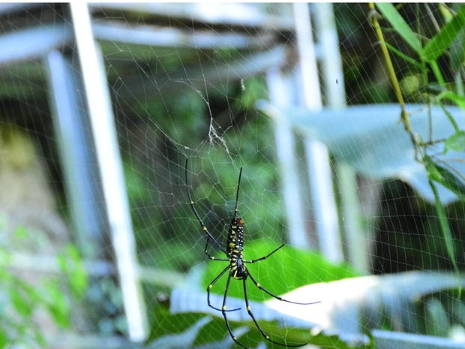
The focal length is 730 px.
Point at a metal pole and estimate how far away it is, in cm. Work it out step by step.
Location: (287, 160)
Endpoints: (275, 67), (300, 248)
Span in the image = sqrt((300 - 275)^2 + (248 - 67)^2) = 183 px
Real span: about 57.7 cm
Depth = focal length * real span / span in the image = 730 * 57.7 / 183 = 230.2 cm
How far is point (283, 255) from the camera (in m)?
1.249
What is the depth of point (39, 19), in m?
1.902
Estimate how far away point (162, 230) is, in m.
2.617
